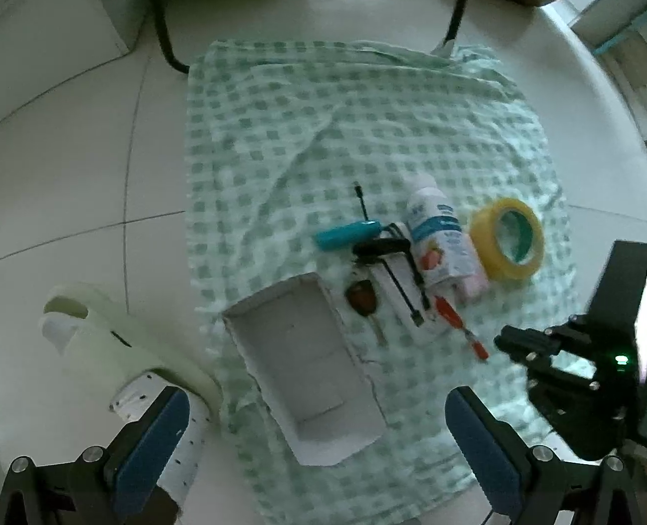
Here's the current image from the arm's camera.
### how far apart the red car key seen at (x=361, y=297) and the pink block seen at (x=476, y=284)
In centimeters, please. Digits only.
14.8

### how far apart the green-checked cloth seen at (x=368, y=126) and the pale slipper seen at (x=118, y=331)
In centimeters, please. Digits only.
38.1

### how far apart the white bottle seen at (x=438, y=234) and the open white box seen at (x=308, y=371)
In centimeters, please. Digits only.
21.4

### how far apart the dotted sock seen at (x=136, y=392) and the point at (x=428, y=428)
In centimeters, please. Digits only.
35.5

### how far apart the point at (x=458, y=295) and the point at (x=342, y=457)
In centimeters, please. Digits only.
24.8

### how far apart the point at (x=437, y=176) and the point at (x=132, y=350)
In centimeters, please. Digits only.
41.9

